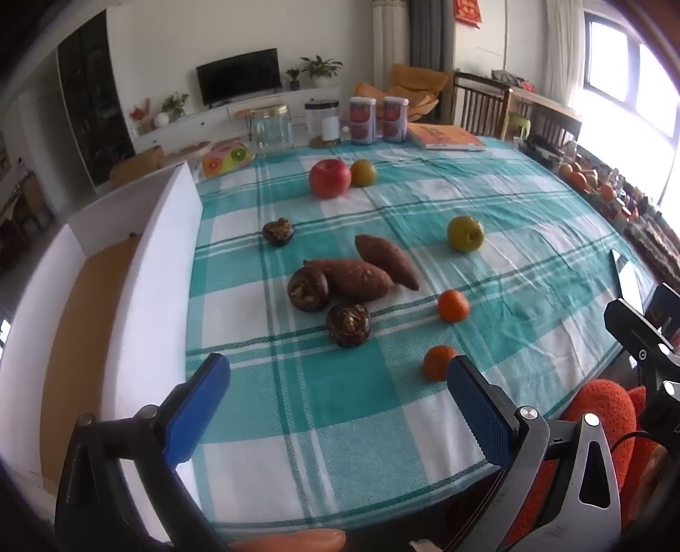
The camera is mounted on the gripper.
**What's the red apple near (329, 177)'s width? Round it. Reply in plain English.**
A grasp on the red apple near (329, 177) requires a jaw opening of about 7 cm.

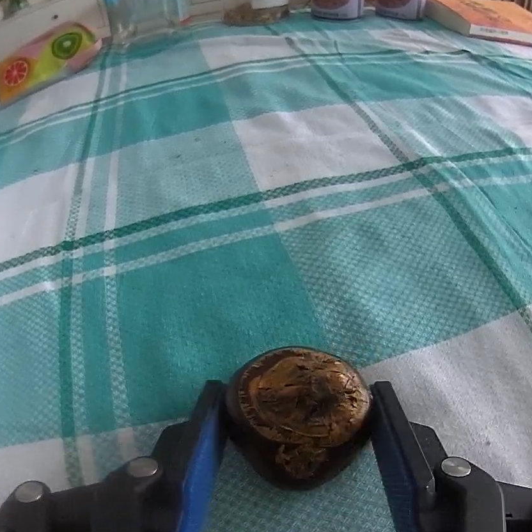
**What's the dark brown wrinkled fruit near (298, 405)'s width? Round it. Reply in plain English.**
A grasp on the dark brown wrinkled fruit near (298, 405) requires a jaw opening of about 4 cm.

